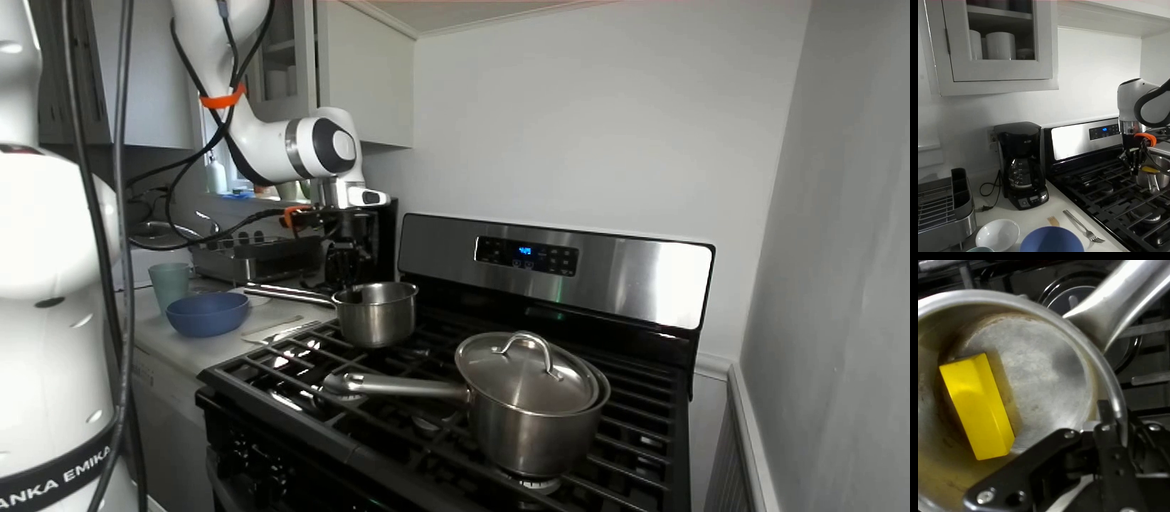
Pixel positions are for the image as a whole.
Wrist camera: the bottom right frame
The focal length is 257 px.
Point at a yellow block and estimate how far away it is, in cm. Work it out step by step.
Location: (978, 407)
Endpoints: (962, 360), (996, 457)
Span in pixels = √((996 - 962)² + (457 - 360)²) = 103 px
Physical span ≈ 8.2 cm
Depth = focal length × physical span / span in pixels = 257 × 8.2 / 103 = 20.5 cm
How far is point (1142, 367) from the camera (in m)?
0.298
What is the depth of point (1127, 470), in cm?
9.0
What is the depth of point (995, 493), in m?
0.085
